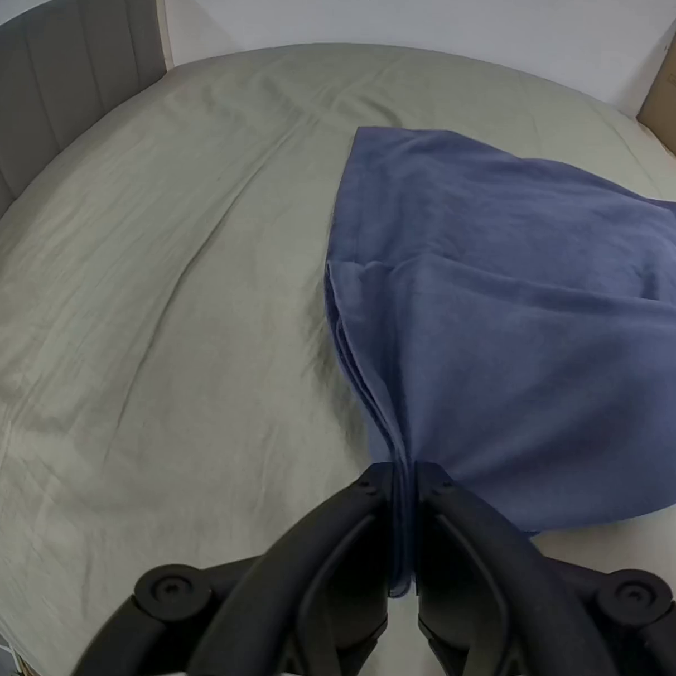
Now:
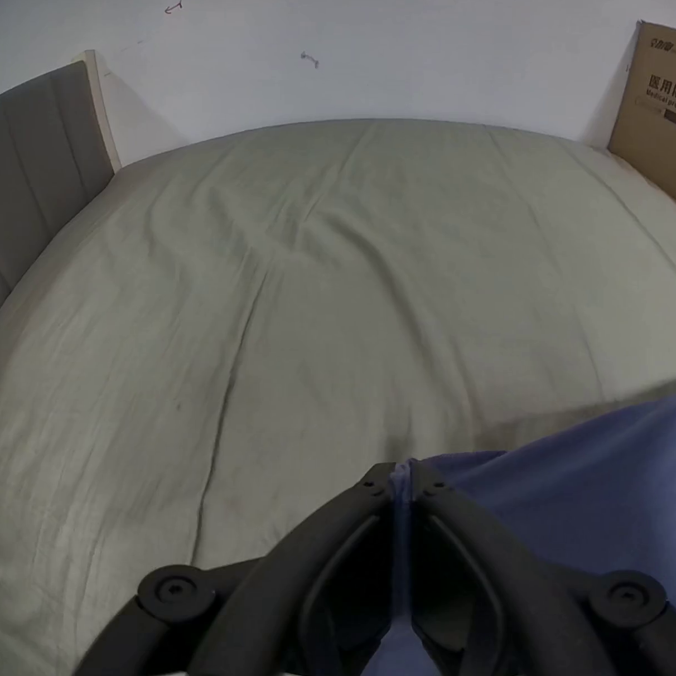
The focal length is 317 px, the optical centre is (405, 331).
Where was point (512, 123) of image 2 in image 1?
[544, 74]
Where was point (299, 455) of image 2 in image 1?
[306, 201]
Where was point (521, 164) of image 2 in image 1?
[539, 99]
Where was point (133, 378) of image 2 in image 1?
[184, 169]
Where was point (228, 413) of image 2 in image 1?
[259, 181]
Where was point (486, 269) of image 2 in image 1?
[480, 140]
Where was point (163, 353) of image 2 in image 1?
[214, 156]
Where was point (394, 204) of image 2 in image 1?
[416, 96]
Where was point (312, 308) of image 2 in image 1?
[337, 136]
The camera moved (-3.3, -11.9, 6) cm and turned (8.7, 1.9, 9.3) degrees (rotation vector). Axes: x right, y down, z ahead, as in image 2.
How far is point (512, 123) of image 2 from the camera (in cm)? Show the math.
In image 1: (544, 74)
Lens distortion: too large to triangulate
Depth by eye ≈ 74.1 cm
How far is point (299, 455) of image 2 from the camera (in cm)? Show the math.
In image 1: (306, 201)
Lens distortion: too large to triangulate
Depth by eye ≈ 16.4 cm
